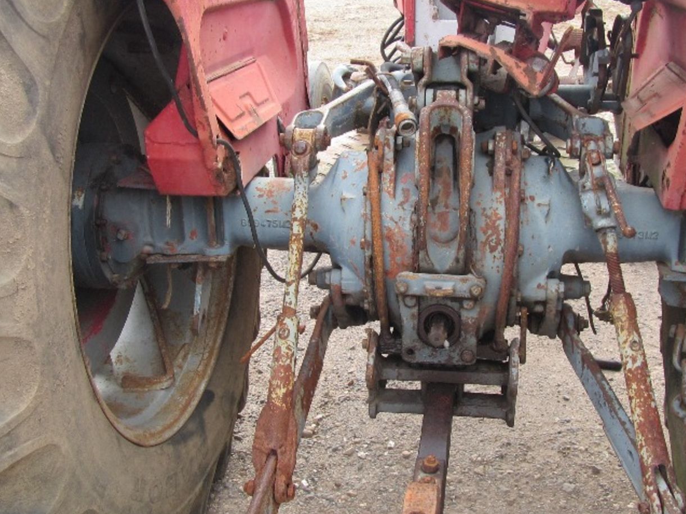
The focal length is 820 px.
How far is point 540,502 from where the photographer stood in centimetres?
226

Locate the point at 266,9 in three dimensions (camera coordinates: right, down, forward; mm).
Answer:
(-200, -647, 2132)

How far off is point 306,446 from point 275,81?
1126mm

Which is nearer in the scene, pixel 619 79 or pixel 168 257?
pixel 168 257

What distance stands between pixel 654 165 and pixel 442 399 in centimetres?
73

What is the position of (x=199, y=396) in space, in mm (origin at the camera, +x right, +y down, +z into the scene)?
(-368, 359, 2153)

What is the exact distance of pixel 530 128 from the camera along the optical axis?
2.62 meters

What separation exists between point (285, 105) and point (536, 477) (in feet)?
4.23

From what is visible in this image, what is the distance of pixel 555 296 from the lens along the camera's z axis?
1784 mm

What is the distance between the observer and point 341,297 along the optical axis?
190 centimetres

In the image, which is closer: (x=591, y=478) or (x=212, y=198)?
(x=212, y=198)

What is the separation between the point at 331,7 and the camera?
1035cm

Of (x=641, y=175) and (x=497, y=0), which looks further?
(x=641, y=175)

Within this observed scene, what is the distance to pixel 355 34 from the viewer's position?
8.64 metres

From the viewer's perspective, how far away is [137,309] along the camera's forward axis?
7.54ft

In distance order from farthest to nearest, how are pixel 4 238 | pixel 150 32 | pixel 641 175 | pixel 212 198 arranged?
pixel 641 175 → pixel 212 198 → pixel 150 32 → pixel 4 238

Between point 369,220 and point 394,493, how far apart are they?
3.03ft

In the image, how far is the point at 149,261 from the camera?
1.97 metres

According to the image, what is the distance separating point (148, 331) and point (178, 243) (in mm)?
443

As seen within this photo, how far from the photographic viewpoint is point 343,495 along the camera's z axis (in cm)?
234

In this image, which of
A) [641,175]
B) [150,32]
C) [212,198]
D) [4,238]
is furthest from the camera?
[641,175]

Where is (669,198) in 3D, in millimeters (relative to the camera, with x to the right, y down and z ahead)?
(653, -117, 1594)

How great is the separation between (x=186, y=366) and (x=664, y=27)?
1484 millimetres
